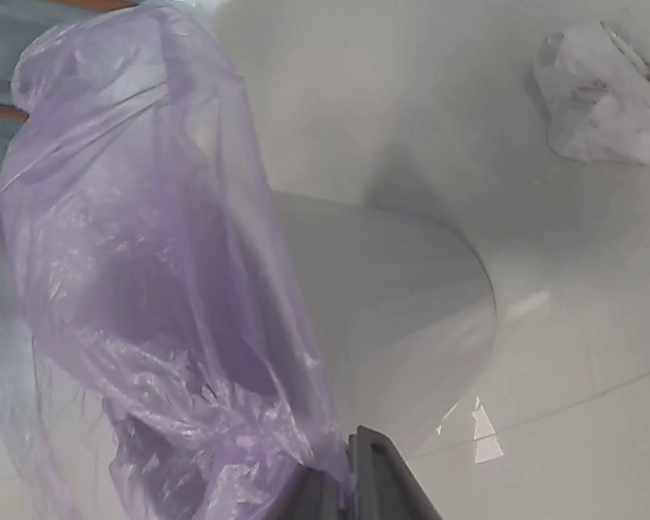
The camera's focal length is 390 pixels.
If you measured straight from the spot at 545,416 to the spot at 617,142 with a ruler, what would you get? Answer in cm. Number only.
22.1
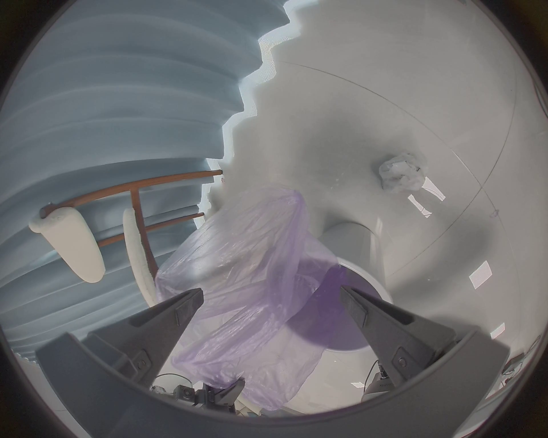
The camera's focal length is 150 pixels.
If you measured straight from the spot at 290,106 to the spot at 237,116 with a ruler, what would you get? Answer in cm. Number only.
25.3
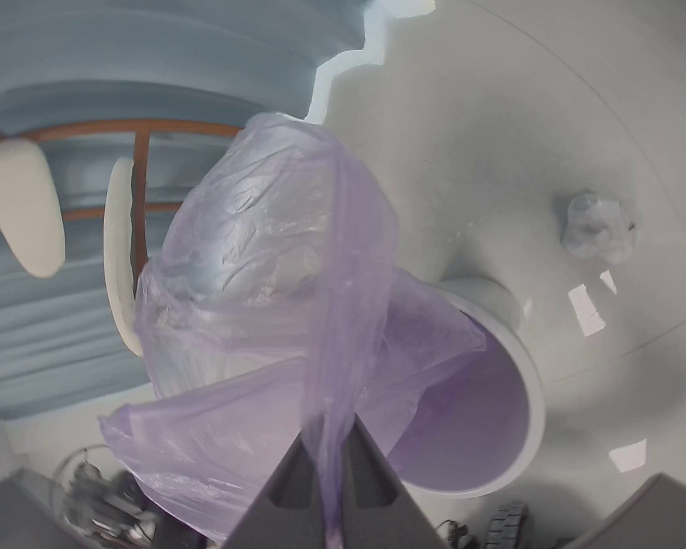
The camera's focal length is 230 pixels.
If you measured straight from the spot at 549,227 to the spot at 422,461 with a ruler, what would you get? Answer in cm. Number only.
34.8
